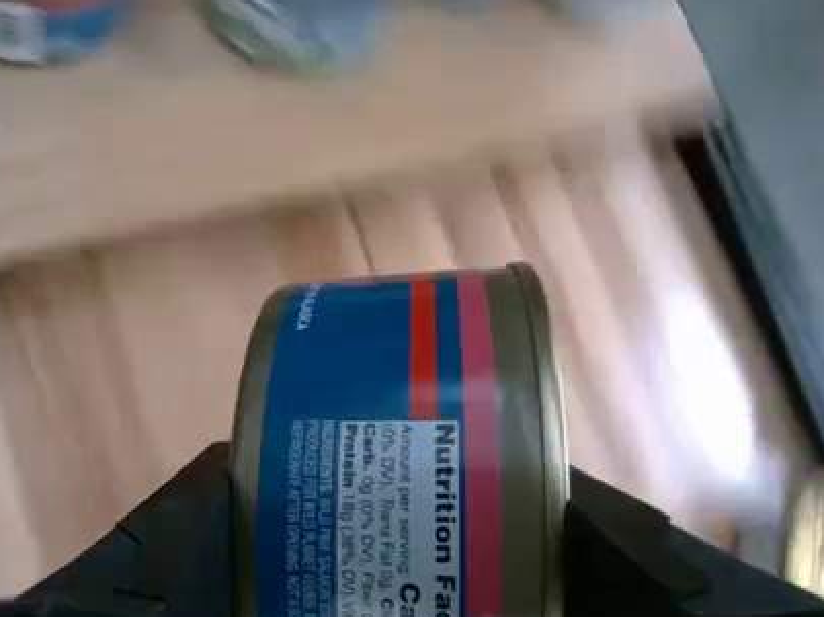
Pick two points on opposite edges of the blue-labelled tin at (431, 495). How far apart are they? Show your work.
Real span ≈ 4.2 cm
Opposite edges: (232, 495), (566, 495)
Span in pixels = 566 - 232 = 334 px
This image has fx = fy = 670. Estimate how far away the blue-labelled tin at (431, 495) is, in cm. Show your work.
Distance = focal length · real span / span in pixels = 670 · 4.2 / 334 = 8.4 cm
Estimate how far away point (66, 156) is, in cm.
24.9
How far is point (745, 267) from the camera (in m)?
0.407
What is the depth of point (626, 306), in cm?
37.6
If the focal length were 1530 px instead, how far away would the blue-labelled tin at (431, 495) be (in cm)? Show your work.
Distance = focal length · real span / span in pixels = 1530 · 4.2 / 334 = 19.2 cm
